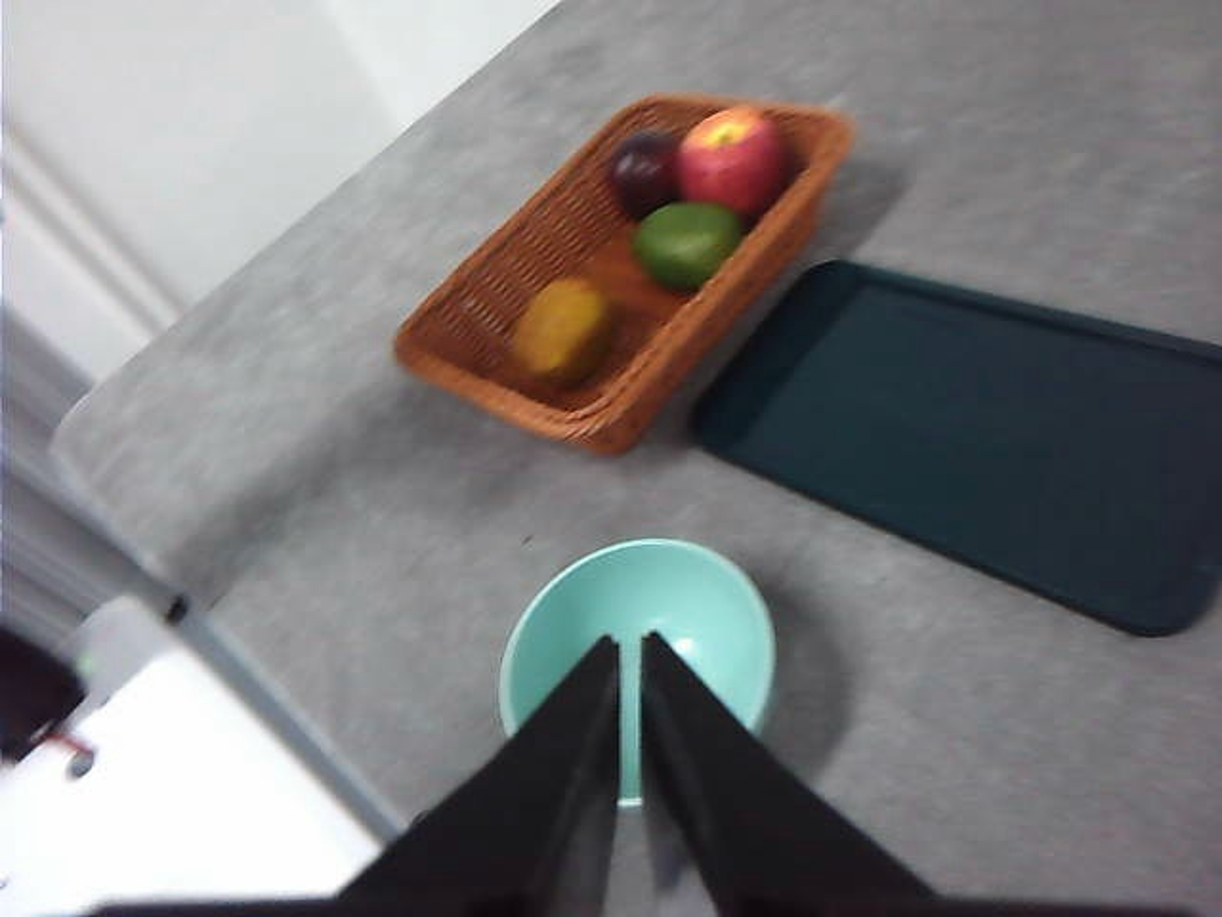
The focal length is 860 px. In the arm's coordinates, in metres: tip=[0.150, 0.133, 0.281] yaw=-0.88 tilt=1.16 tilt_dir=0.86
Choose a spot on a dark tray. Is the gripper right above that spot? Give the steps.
Dark tray: pixel (1037, 444)
Where the gripper would land: below the picture
Error right in the picture ≈ 0.122 m
Error up in the picture ≈ 0.234 m
Picture right, in the arm's axes = (cos(yaw), sin(yaw)) = (cos(-0.88), sin(-0.88)) = (0.637, -0.771)
Picture up, in the arm's axes = (-sin(yaw), cos(yaw)) = (0.771, 0.637)
Move = error right × picture right + error up × picture up = 0.122 × (0.637, -0.771) + 0.234 × (0.771, 0.637) = (0.258, 0.055) m
Goal = tip + move = (0.150, 0.133) + (0.258, 0.055) = (0.408, 0.188) m
Distance to move = √(0.258² + 0.055²) = 0.264 m
Lined up (within 0.02 m)? 0.264 ≥ 0.02, so no
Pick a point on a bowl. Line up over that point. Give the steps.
Bowl: pixel (680, 591)
Where the gripper would land: below the picture
Error right in the picture ≈ -0.053 m
Error up in the picture ≈ 0.166 m
Picture right, in the arm's axes = (cos(yaw), sin(yaw)) = (cos(-0.88), sin(-0.88)) = (0.637, -0.771)
Picture up, in the arm's axes = (-sin(yaw), cos(yaw)) = (0.771, 0.637)
Move = error right × picture right + error up × picture up = -0.053 × (0.637, -0.771) + 0.166 × (0.771, 0.637) = (0.094, 0.147) m
Goal = tip + move = (0.150, 0.133) + (0.094, 0.147) = (0.244, 0.280) m
Distance to move = √(0.094² + 0.147²) = 0.174 m
Already lined up (within 0.02 m)? 0.174 ≥ 0.02, so no
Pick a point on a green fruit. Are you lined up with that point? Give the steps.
Green fruit: pixel (684, 239)
Where the gripper would land: below the picture
Error right in the picture ≈ -0.031 m
Error up in the picture ≈ 0.394 m
Picture right, in the arm's axes = (cos(yaw), sin(yaw)) = (cos(-0.88), sin(-0.88)) = (0.637, -0.771)
Picture up, in the arm's axes = (-sin(yaw), cos(yaw)) = (0.771, 0.637)
Move = error right × picture right + error up × picture up = -0.031 × (0.637, -0.771) + 0.394 × (0.771, 0.637) = (0.284, 0.275) m
Goal = tip + move = (0.150, 0.133) + (0.284, 0.275) = (0.434, 0.408) m
Distance to move = √(0.284² + 0.275²) = 0.395 m
Lined up (within 0.02 m)? 0.395 ≥ 0.02, so no
